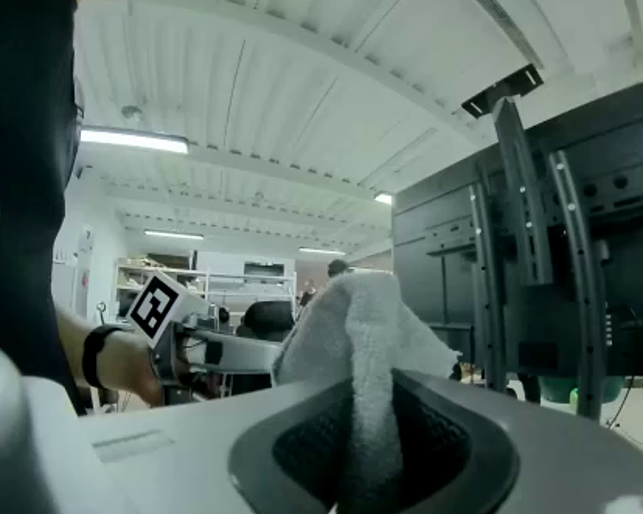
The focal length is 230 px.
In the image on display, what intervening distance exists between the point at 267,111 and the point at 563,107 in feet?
9.165

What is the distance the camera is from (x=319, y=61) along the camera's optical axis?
134.6 centimetres

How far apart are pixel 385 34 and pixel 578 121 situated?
57.91 inches

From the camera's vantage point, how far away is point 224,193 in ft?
12.744

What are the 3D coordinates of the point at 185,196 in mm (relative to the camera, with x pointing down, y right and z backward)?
(-1017, -2394, -3968)

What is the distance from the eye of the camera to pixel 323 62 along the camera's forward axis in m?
1.353

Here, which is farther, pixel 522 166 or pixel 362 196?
pixel 362 196

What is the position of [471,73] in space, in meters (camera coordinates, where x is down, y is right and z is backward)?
(-1.462, 1.077, -1.292)

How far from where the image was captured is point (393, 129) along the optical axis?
2.136m

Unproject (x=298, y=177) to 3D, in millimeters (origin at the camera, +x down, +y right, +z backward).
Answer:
(-1039, -321, -3082)

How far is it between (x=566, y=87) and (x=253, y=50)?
252.6cm

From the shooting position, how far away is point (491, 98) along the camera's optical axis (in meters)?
0.478

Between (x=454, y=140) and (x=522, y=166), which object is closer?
(x=522, y=166)

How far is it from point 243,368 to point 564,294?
609 mm

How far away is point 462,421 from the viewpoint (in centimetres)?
5.6

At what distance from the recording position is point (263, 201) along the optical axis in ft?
13.648

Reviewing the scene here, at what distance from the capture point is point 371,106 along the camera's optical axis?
73.82 inches

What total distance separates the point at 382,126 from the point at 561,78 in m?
1.694

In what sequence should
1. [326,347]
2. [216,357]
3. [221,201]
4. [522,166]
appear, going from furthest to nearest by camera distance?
1. [221,201]
2. [522,166]
3. [216,357]
4. [326,347]

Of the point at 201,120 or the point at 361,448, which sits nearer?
the point at 361,448

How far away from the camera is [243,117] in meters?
2.182

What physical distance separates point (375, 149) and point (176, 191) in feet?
11.036

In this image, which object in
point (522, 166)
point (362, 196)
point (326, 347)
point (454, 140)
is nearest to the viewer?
point (326, 347)
